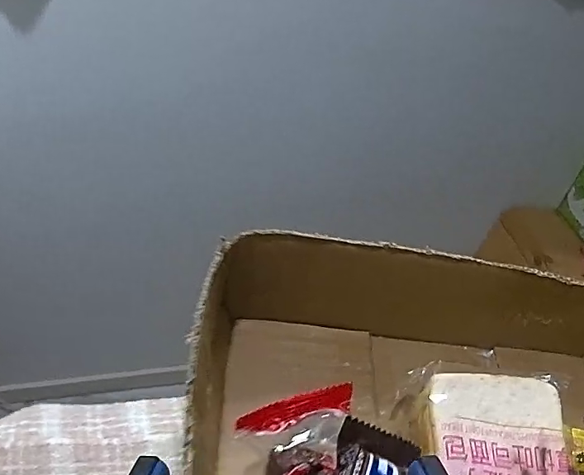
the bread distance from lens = 0.202 metres
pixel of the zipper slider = no zipper slider visible
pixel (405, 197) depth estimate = 0.775 metres
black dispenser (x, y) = not found
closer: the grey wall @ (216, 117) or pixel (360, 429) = pixel (360, 429)
